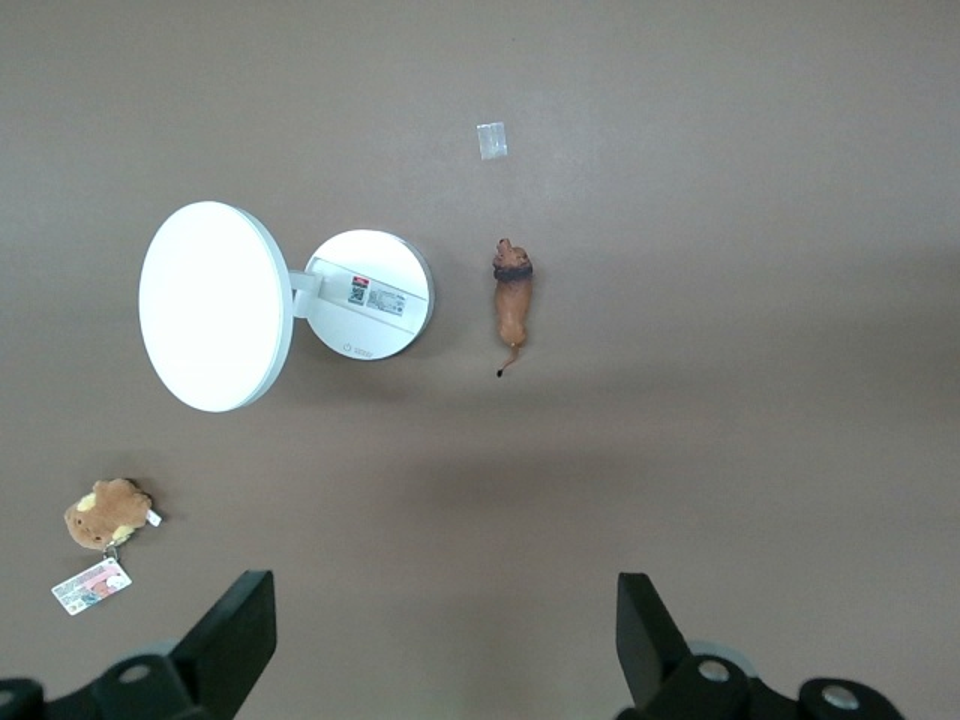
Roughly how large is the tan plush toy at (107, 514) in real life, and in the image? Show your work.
Real span ≈ 7.8 cm
Edges: (78, 543), (137, 487)
Span in pixels = sqrt((137 - 78)^2 + (543 - 487)^2) = 81 px
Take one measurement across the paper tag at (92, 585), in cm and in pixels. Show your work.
Real span ≈ 8.0 cm
Edges: (60, 603), (122, 569)
Span in pixels = sqrt((122 - 60)^2 + (603 - 569)^2) = 71 px
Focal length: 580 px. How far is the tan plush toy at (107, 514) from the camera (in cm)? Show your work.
Depth = focal length * real span / span in pixels = 580 * 7.8 / 81 = 55.9 cm
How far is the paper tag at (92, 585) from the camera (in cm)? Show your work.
Depth = focal length * real span / span in pixels = 580 * 8.0 / 71 = 65.4 cm
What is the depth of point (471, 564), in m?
0.60
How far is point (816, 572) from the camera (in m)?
0.58
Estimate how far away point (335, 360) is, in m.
0.57
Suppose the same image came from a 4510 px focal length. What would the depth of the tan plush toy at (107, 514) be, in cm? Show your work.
Depth = focal length * real span / span in pixels = 4510 * 7.8 / 81 = 434.3 cm
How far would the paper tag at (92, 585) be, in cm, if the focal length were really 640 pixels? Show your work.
Depth = focal length * real span / span in pixels = 640 * 8.0 / 71 = 72.1 cm
